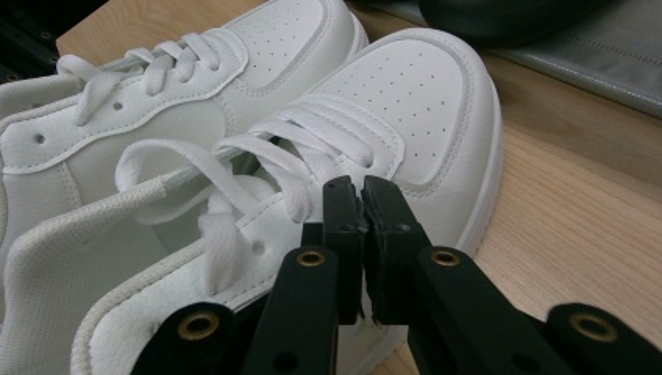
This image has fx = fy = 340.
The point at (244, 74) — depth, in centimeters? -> Looks like 17.2 centimeters.
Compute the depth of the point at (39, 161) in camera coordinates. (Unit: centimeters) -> Around 13.5 centimeters.
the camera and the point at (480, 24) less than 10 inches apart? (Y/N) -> Y
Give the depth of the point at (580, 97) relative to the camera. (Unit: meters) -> Looks like 0.181 meters.
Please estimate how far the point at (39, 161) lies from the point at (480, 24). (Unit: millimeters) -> approx 219 millimeters
